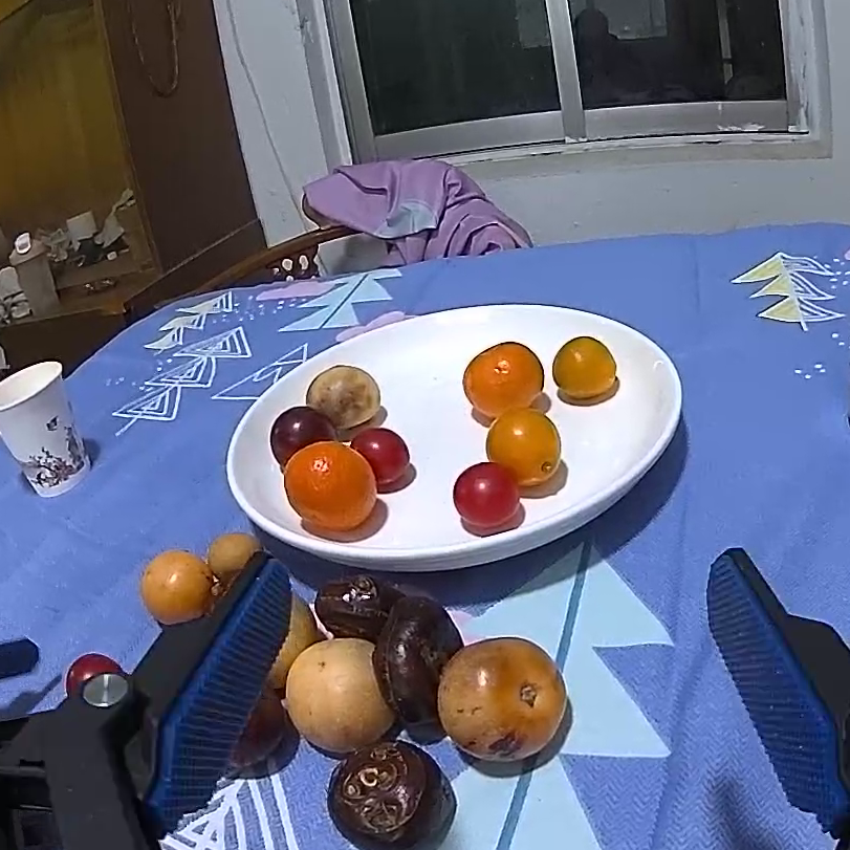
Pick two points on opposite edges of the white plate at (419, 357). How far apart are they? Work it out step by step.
Real size ~ 24.3 cm
Edge pixels: (230, 484), (680, 394)
Apparent size = sqrt((680 - 230)**2 + (484 - 394)**2) = 459 px
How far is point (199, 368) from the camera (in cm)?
55.5
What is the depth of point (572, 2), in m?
1.289
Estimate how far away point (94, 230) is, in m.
1.440
